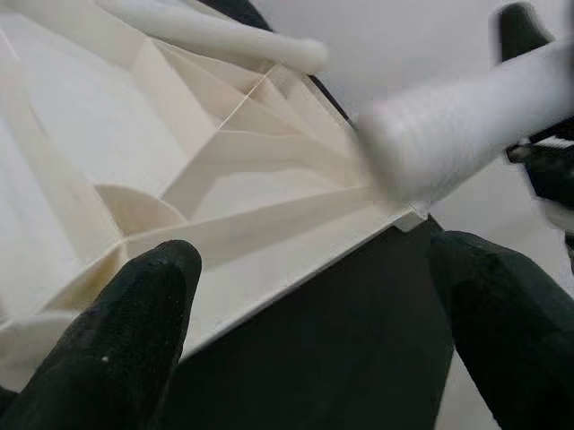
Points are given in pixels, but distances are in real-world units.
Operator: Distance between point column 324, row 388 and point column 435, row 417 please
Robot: 5.1 inches
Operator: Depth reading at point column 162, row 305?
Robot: 2.9 inches
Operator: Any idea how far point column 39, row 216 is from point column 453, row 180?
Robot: 6.2 inches
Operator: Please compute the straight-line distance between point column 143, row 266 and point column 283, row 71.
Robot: 17.8 inches
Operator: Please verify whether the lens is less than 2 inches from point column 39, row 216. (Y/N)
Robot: N
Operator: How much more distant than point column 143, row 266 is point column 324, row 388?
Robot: 6.2 inches
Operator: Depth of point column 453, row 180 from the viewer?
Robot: 5.6 inches
